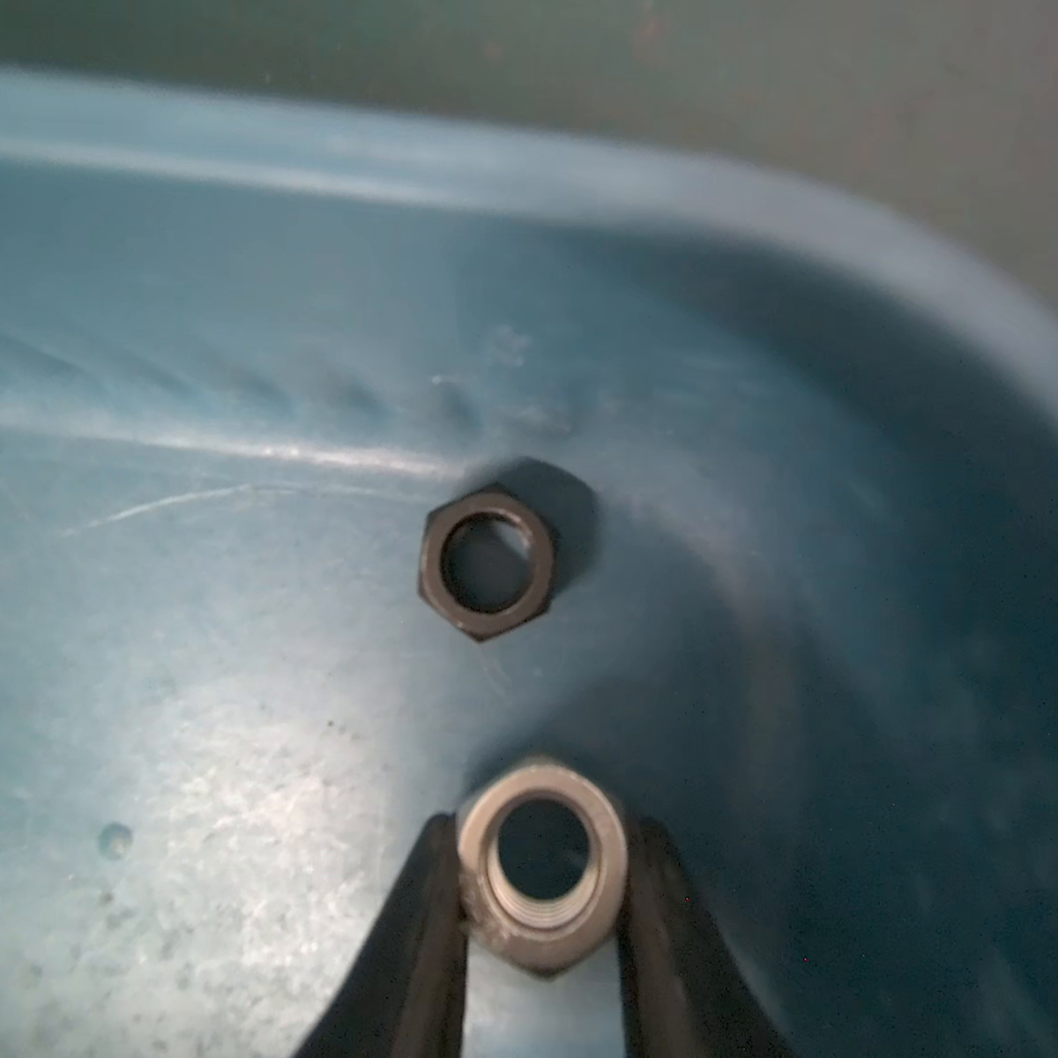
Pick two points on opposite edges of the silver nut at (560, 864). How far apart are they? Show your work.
Real size ≈ 2.1 cm
Edge pixels: (461, 872), (628, 859)
Size in pixels = √((628 - 461)² + (872 - 859)²) = 168 px
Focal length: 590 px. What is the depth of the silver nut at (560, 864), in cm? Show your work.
Distance from the camera = focal length × real size / size in pixels = 590 × 2.1 / 168 = 7.4 cm
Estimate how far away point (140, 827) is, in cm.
10.0
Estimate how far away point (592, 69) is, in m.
0.11
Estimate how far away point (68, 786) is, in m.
0.10
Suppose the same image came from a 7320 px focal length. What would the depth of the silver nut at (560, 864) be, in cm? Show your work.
Distance from the camera = focal length × real size / size in pixels = 7320 × 2.1 / 168 = 91.5 cm
